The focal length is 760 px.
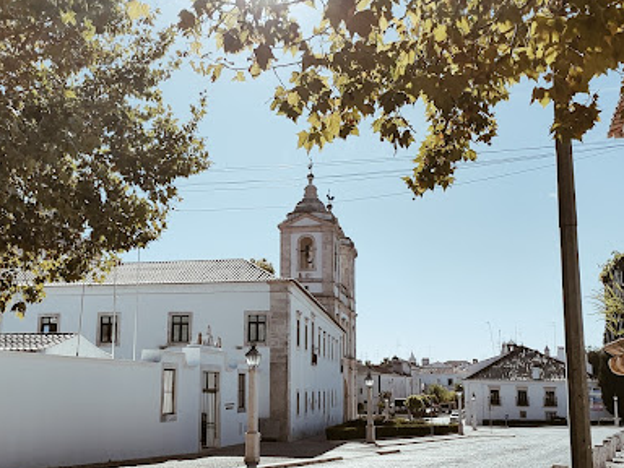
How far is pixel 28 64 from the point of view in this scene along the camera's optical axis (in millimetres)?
9157

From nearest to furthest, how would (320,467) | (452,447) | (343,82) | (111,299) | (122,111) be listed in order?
(343,82)
(122,111)
(320,467)
(452,447)
(111,299)

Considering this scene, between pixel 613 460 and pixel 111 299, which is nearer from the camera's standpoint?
pixel 613 460

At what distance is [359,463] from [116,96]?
1472 centimetres

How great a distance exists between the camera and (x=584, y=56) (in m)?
4.99

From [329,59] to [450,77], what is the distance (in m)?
0.88

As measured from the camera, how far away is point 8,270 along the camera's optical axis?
11.5 meters

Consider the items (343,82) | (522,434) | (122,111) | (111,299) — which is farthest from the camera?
(522,434)

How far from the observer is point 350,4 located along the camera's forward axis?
487cm

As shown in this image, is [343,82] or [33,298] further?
[33,298]

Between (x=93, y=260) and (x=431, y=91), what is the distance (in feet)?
25.4

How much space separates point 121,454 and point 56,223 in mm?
13234

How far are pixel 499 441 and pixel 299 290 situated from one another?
1207cm

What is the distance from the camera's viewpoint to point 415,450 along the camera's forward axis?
28218 millimetres

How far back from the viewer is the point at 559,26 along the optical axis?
179 inches

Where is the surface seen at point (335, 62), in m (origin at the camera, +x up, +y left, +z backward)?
(1.22, -0.16, -5.48)

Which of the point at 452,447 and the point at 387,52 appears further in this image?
the point at 452,447

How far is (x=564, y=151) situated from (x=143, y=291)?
32662 millimetres

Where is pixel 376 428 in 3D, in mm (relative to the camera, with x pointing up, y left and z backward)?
(-10263, -3350, -40127)

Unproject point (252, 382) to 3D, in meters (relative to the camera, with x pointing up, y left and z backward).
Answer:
(-4.03, 1.61, -20.32)

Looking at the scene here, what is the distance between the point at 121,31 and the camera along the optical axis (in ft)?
35.5

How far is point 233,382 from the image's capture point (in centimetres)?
3022

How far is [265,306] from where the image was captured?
35.4 m
